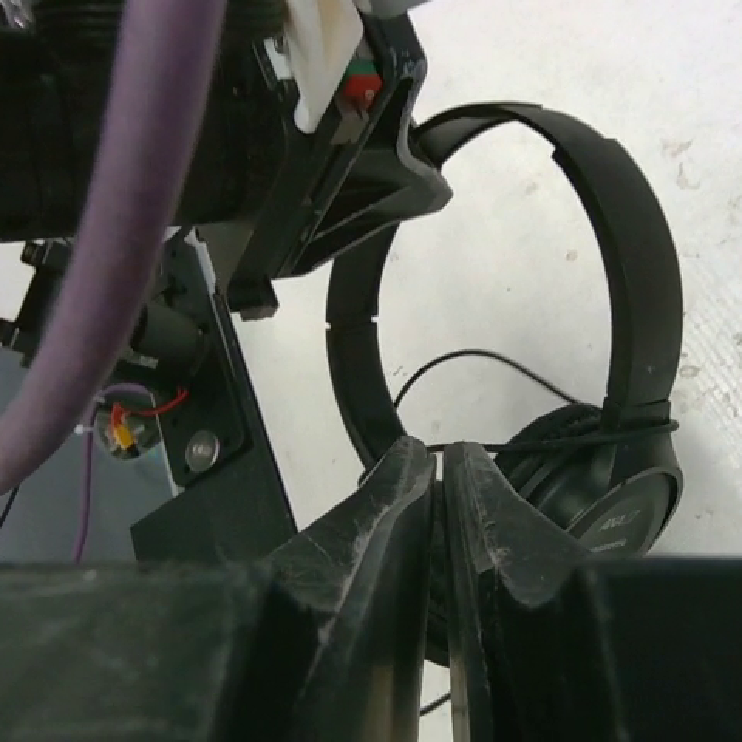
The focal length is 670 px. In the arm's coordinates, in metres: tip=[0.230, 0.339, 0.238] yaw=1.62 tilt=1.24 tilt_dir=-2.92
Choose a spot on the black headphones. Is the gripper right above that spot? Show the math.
Black headphones: pixel (588, 462)
Where the gripper would land: (634, 536)
Gap right in the image ≈ 0.020 m, ignoring height (the point only appears left of the landing spot because of the viewpoint)
Gap up in the image ≈ 0.006 m
Image right, in the arm's axes = (cos(yaw), sin(yaw)) = (cos(1.62), sin(1.62)) = (-0.049, 0.999)
Image up, in the arm's axes = (-sin(yaw), cos(yaw)) = (-0.999, -0.049)
Move = gap right × image right + gap up × image up = 0.020 × (-0.049, 0.999) + 0.006 × (-0.999, -0.049) = (-0.007, 0.020) m
Goal = tip + move = (0.230, 0.339) + (-0.007, 0.020) = (0.223, 0.359) m
Length of the move = √((-0.007)² + 0.020²) = 0.021 m
Lined up (within 0.02 m)? 0.021 ≥ 0.02, so no
